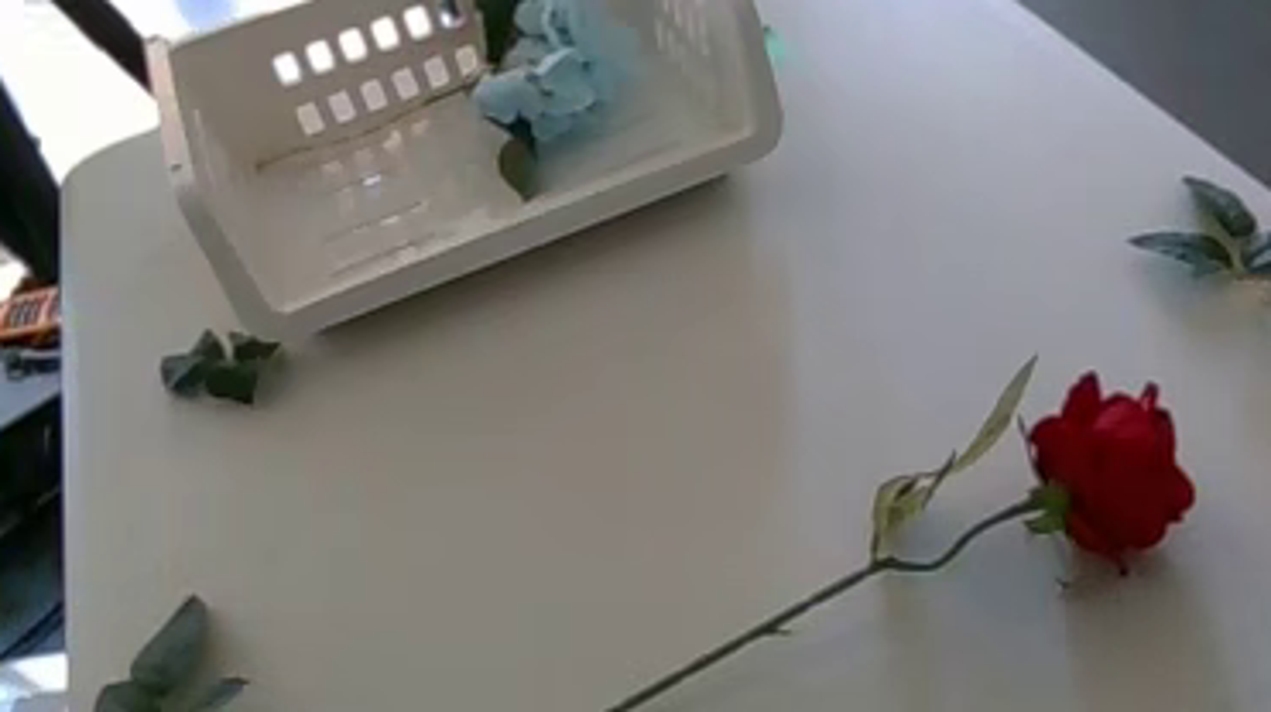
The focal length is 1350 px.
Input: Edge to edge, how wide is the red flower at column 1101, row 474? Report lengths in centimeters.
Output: 6.6 cm.
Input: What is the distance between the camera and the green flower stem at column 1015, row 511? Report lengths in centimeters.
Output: 63.8 cm.
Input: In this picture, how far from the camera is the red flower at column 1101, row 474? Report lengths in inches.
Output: 23.1 in.
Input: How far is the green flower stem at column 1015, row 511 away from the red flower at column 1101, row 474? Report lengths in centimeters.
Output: 6.1 cm.
